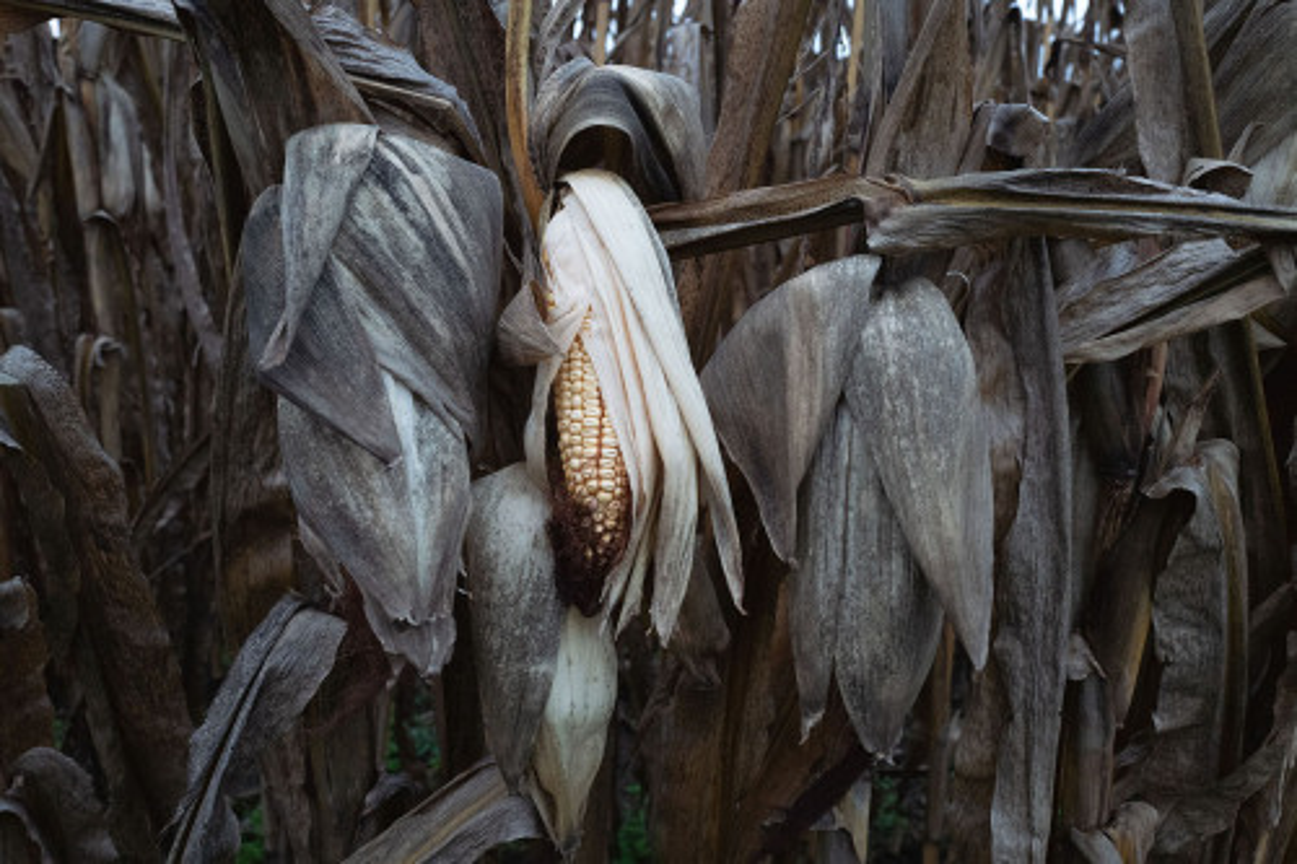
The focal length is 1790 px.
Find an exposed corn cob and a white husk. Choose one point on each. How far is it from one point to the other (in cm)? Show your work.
Exposed corn cob: at (587, 483), depth ≈ 87.1 cm
White husk: at (631, 390), depth ≈ 88.0 cm
Offset in the image plane ≈ 5.0 cm
Depth offset = 88.0 − 87.1 = 0.9 cm
Straight-line distance = √(offset in the image plane² + depth offset²) = √(5.0² + 0.9²) = 5.1 cm
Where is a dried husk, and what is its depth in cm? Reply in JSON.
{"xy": [377, 359], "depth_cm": 84.6}
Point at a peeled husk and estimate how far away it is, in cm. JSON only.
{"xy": [574, 727], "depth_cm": 90.1}
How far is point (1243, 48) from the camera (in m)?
1.181
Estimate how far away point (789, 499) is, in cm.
91.6
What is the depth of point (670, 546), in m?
0.879
